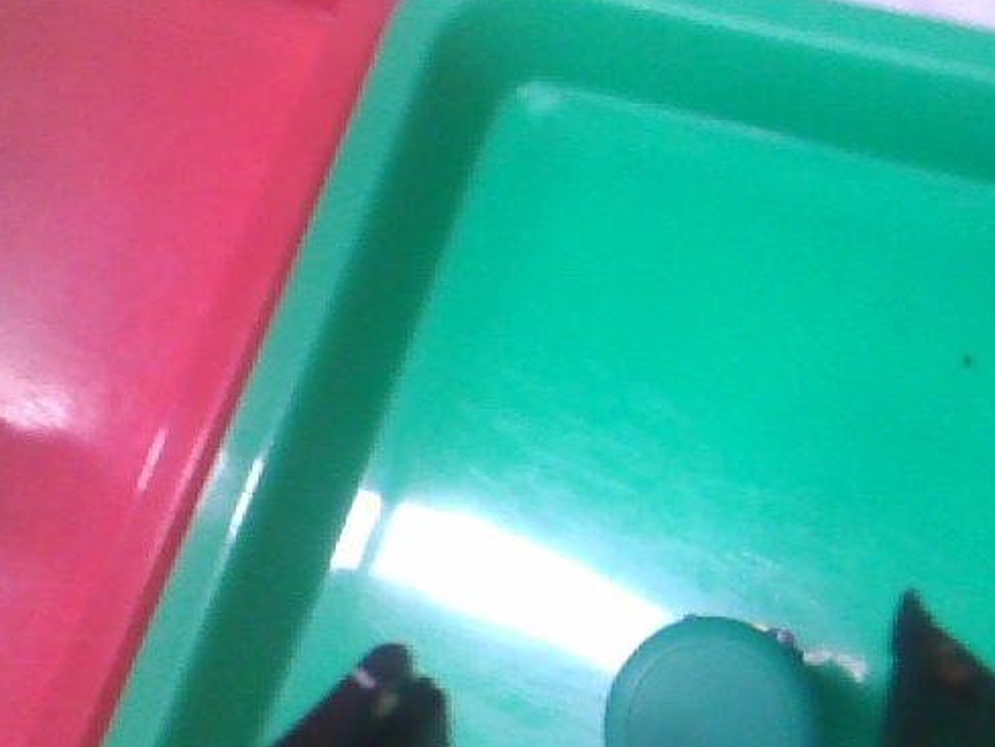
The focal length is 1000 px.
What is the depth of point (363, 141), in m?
0.26
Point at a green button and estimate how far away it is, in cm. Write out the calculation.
Location: (715, 709)
Endpoints: (605, 730), (821, 730)
Size in pixels = 821 − 605 = 216 px
True size ≈ 3.7 cm
Depth = focal length × true size / size in pixels = 1000 × 3.7 / 216 = 17.1 cm
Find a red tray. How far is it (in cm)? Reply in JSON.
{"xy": [171, 104], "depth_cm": 30.5}
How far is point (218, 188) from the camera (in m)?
0.30
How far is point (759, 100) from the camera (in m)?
0.27
